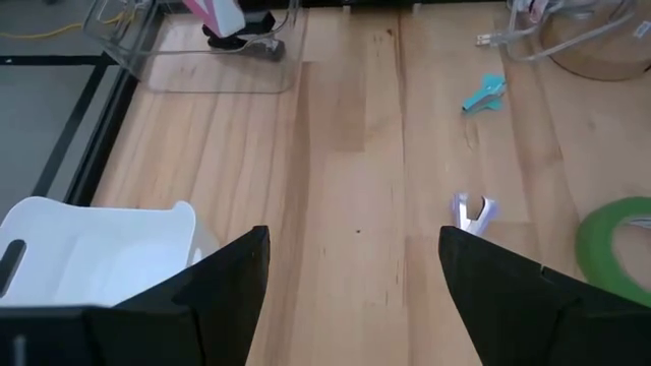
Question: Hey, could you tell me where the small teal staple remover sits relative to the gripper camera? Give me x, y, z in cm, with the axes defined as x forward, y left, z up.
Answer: (39.9, -19.3, 10.7)

